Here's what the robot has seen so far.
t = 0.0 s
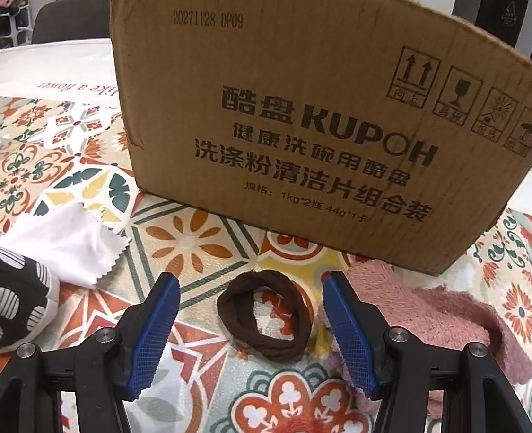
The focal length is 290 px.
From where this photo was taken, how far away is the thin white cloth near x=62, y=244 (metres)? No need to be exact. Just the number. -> 0.15
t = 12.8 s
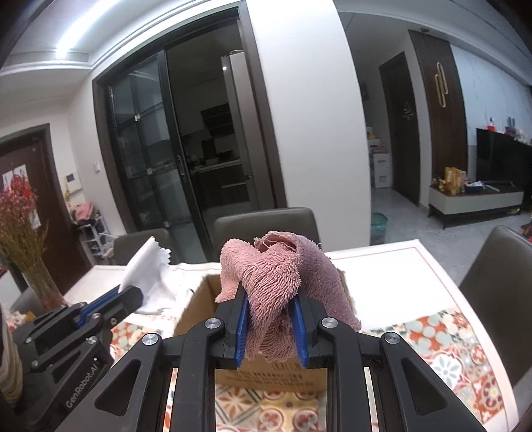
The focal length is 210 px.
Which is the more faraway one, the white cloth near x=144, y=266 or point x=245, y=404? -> point x=245, y=404
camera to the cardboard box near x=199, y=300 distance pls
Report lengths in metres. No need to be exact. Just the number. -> 0.31
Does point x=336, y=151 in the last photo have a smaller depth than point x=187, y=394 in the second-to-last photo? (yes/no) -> no
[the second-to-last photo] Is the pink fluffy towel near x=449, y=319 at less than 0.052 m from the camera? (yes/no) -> no
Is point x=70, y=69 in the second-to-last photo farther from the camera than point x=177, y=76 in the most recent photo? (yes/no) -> no
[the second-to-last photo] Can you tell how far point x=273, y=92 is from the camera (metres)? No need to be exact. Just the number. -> 0.12
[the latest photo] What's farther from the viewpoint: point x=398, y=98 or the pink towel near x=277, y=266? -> point x=398, y=98
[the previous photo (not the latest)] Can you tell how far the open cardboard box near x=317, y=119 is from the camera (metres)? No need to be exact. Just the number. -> 0.12
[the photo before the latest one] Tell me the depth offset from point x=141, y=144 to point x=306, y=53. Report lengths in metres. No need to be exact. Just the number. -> -0.06
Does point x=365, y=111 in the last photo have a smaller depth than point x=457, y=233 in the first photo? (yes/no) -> no
